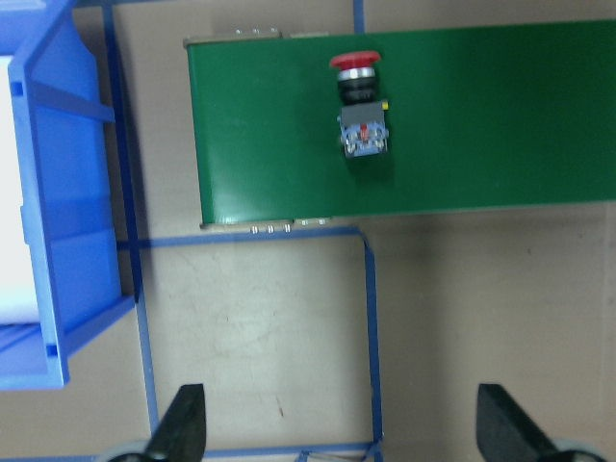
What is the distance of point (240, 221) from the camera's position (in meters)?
0.381

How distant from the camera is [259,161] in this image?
1.231ft

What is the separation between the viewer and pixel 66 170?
368 millimetres

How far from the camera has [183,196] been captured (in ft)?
1.476

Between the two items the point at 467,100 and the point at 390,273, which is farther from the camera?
the point at 390,273

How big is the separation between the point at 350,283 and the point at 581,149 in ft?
0.779

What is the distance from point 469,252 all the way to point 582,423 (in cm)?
22.5

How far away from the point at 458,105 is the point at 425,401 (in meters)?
0.303

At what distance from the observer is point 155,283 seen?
18.19 inches

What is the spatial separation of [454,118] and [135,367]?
1.315 ft

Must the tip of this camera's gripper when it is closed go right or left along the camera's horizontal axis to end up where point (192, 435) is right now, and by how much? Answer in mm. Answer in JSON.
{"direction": "left", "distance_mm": 47}

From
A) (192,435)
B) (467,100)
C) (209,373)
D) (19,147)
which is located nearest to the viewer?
(192,435)

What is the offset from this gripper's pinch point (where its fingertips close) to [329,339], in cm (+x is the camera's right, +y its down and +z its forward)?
(0.8, 5.4, 30.6)

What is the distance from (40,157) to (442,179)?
0.313 meters

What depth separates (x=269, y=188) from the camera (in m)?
0.378

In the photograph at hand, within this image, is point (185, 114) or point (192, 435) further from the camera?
point (185, 114)

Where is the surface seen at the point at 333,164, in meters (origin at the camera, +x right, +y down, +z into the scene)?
(0.019, -0.058, 0.375)

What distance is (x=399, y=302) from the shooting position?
460 mm

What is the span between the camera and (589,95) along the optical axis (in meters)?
0.365

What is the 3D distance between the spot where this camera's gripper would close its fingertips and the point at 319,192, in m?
0.236

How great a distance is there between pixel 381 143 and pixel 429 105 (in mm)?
53

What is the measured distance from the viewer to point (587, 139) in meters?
0.369

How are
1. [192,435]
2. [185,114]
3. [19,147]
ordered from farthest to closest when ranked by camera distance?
[185,114] → [19,147] → [192,435]

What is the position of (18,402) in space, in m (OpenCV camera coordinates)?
(-0.317, 0.185, 0.482)

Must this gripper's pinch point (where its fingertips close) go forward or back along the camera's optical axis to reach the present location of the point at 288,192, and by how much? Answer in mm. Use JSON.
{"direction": "forward", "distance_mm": 218}

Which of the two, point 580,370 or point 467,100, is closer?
point 467,100

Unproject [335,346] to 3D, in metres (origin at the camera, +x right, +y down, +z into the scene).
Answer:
(0.026, 0.119, 0.467)
